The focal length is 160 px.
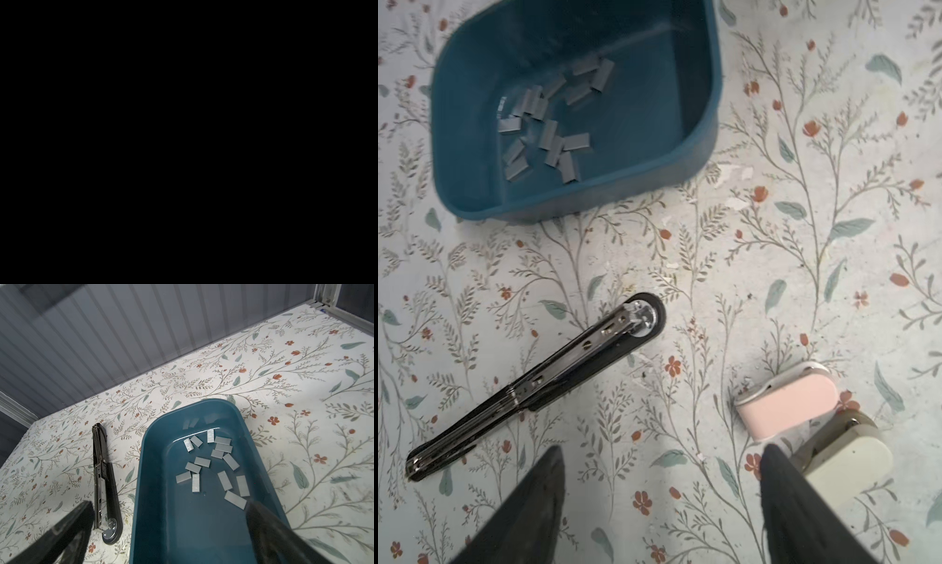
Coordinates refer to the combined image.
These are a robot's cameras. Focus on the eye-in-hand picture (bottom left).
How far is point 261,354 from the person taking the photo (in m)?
0.40

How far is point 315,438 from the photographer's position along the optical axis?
9.80 inches

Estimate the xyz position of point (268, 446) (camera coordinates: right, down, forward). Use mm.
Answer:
(125, 32, 264)

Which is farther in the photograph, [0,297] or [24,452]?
[24,452]

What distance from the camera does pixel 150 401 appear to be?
441 mm

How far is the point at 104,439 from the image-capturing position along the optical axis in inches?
15.81

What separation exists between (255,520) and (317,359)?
0.36 m

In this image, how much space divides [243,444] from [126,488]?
0.23 m

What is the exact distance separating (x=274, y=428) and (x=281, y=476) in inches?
3.00

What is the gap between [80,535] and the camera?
77 mm

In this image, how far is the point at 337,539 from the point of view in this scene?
185 millimetres

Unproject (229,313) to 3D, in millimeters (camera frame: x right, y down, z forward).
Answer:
(125, -317, 489)

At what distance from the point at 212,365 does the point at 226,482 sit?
0.30 m

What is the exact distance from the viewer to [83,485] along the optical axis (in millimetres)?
343

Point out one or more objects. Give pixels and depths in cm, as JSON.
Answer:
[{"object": "staples", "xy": [202, 461], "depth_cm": 27.4}]

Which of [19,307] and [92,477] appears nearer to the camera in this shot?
[92,477]

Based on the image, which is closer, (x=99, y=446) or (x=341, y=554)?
(x=341, y=554)

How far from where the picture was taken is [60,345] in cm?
49.0
